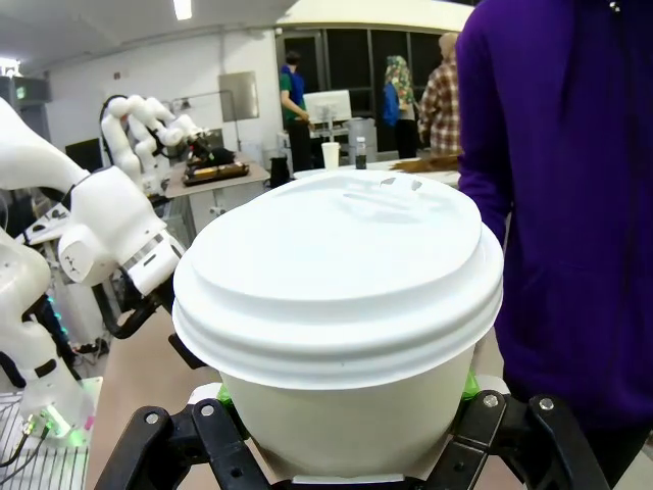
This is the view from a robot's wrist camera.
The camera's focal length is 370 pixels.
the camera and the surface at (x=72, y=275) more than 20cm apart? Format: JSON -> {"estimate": true}
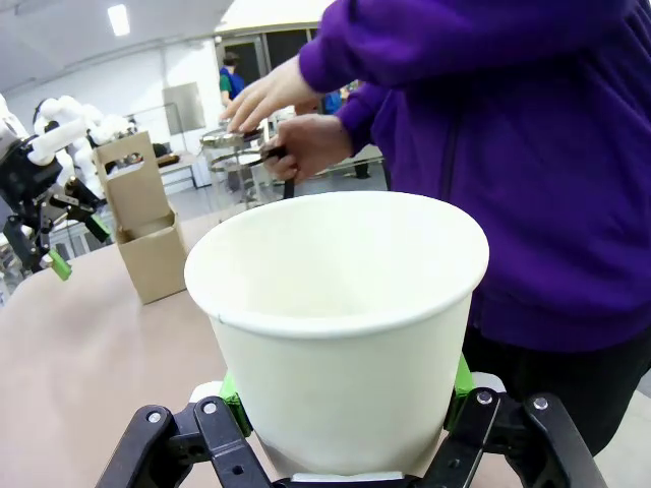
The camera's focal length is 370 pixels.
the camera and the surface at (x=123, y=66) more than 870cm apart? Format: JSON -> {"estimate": false}
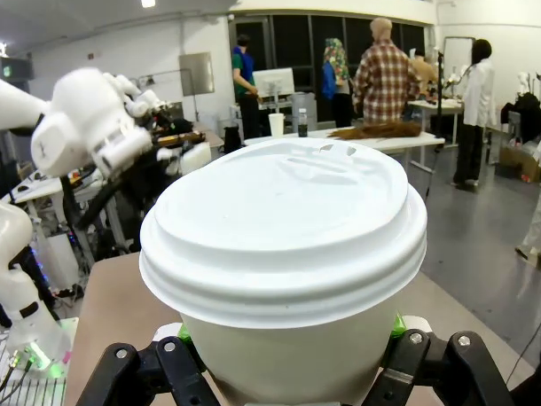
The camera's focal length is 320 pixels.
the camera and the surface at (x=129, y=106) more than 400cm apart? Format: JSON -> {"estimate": false}
